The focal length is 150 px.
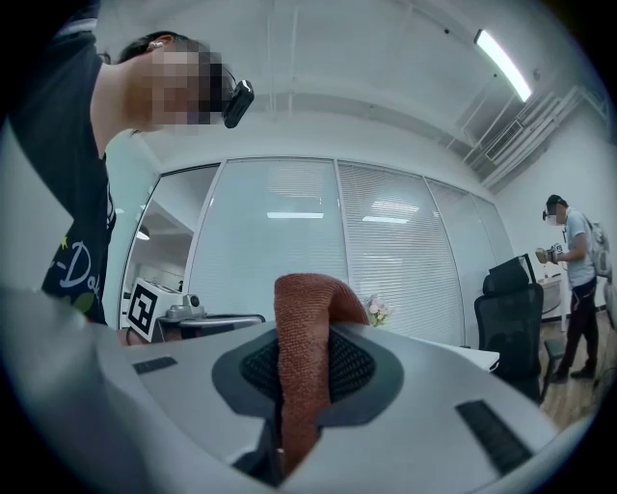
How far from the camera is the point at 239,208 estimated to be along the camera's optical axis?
1.030 m

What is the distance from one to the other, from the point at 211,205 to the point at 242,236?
0.423 meters

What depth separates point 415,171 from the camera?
1.360m

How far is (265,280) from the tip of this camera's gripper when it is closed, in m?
0.823

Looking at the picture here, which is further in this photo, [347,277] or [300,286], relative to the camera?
[347,277]

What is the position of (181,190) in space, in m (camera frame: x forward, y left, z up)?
(1.151, 1.326, 0.562)

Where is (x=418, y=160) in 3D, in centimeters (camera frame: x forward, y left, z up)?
(145.9, -139.1, 108.9)

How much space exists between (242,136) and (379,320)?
2.124 meters

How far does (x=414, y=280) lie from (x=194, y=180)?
2177mm

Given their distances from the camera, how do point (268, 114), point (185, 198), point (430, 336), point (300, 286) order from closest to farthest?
point (300, 286) < point (430, 336) < point (185, 198) < point (268, 114)

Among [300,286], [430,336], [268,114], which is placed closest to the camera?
[300,286]

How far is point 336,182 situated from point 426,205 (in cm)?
93.5

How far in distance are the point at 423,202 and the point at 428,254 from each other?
1.844 ft

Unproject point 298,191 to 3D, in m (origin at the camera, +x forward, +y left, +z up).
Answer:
(1.120, 0.099, 0.429)

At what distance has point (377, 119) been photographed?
171.6cm

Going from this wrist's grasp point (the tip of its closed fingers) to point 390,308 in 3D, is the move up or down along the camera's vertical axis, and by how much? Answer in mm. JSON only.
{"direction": "down", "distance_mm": 270}

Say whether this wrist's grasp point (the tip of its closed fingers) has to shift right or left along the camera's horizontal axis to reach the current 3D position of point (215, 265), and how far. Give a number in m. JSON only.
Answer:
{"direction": "left", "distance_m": 0.630}

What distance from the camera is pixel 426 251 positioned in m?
1.011

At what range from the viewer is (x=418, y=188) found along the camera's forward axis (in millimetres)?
1265

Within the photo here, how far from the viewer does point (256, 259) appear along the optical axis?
2.978ft

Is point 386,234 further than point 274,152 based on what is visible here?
No

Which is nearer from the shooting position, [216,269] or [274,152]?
[216,269]

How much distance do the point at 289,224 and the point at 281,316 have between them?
96.0 cm

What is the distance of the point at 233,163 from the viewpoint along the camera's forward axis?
120.3cm

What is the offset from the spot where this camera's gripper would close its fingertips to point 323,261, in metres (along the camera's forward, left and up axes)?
(0.825, -0.089, -0.055)

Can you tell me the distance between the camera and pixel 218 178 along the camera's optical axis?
1118 mm

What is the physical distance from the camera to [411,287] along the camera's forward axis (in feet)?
2.954
